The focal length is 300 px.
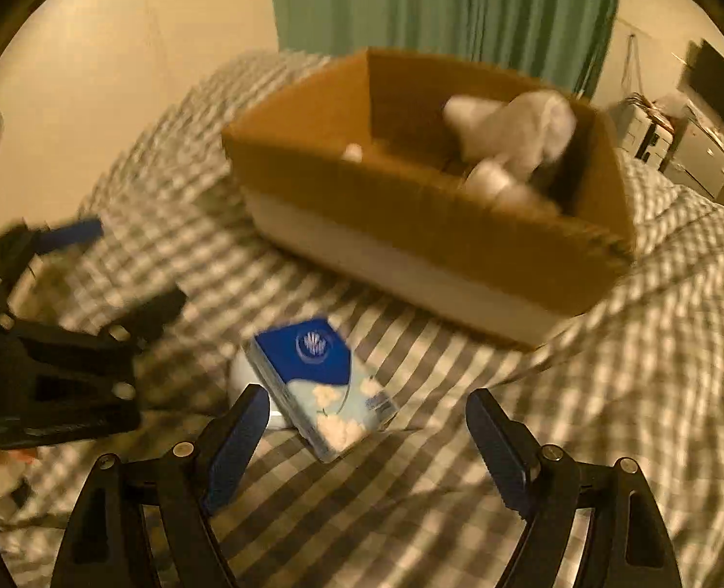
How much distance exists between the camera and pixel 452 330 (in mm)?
183

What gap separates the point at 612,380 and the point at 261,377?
0.680 feet

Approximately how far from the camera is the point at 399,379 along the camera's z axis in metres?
0.173

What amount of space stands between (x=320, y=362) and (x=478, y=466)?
0.098 meters

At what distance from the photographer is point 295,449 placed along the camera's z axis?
5.23 inches

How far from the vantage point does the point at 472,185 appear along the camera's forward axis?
0.201 m

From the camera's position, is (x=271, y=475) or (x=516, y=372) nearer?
(x=271, y=475)

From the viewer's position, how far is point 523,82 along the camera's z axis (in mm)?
173

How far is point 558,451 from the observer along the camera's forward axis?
6.2 cm

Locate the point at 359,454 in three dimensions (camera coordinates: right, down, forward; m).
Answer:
(-0.002, 0.080, 0.133)

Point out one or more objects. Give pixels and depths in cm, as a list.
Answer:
- checked bedspread [418, 493]: 12.0 cm
- box [418, 212]: 11.4 cm

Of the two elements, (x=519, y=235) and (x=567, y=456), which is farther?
(x=519, y=235)

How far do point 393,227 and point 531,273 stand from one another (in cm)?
6.2

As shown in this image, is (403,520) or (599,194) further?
(599,194)

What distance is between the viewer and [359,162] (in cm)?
10.9

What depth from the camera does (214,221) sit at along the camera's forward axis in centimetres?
21.3

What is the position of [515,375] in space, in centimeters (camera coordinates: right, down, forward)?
(9.9, 5.1, 16.9)

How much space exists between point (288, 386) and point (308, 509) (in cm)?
6.0
